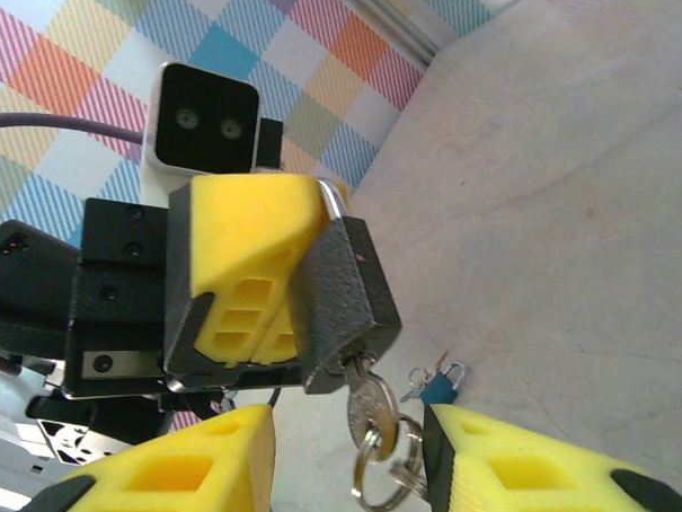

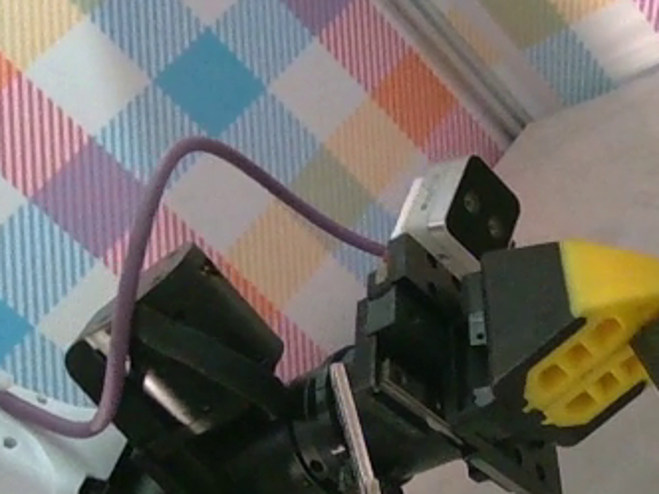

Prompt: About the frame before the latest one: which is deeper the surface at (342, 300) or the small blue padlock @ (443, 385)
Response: The small blue padlock @ (443, 385)

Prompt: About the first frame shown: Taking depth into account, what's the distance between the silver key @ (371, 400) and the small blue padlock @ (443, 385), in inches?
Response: 10.0 inches

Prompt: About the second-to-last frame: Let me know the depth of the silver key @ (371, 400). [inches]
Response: 3.4 inches

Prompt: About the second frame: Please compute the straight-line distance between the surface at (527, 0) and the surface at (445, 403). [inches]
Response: 26.3 inches

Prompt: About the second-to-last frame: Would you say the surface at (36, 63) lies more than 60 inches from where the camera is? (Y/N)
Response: N

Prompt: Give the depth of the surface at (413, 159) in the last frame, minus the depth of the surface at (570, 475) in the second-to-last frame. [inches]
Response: 34.4 inches

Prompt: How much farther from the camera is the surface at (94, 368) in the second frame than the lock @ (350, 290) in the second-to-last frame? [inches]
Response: 8.7 inches

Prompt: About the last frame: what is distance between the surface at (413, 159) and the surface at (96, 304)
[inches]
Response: 15.7 inches

